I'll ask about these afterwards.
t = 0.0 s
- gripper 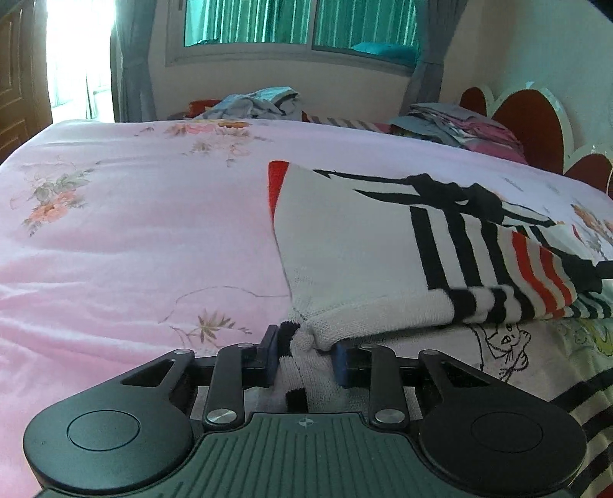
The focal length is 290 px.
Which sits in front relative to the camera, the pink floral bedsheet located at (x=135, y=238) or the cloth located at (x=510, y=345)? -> The cloth.
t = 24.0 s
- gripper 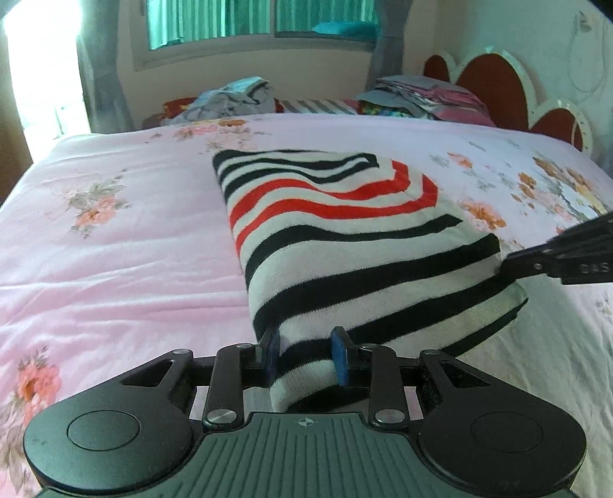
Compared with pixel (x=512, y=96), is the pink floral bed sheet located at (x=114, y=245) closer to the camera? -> Yes.
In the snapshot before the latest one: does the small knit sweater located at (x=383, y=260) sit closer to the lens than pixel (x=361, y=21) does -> Yes.
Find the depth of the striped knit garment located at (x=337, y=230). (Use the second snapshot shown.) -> 21.0 centimeters.
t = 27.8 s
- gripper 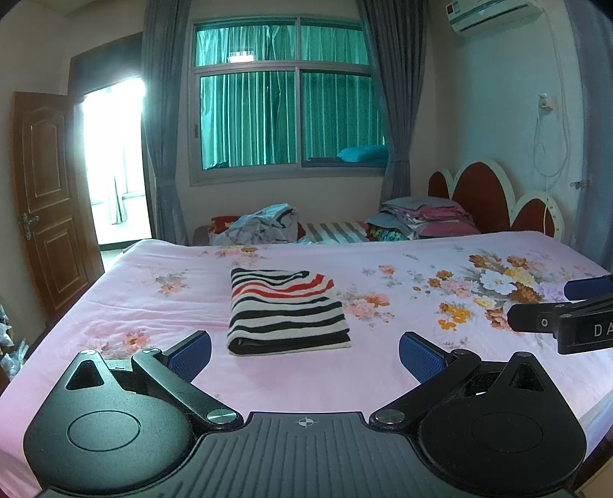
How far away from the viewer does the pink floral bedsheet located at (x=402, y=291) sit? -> 69.9 centimeters.
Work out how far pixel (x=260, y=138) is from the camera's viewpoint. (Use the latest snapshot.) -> 225.1 centimeters.
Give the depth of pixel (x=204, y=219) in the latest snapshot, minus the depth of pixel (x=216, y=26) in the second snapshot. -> 88.5 centimeters.
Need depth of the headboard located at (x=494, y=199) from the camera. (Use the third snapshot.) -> 157.0 centimeters.
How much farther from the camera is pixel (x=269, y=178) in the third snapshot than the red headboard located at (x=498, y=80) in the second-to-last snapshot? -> 105.9 centimeters.
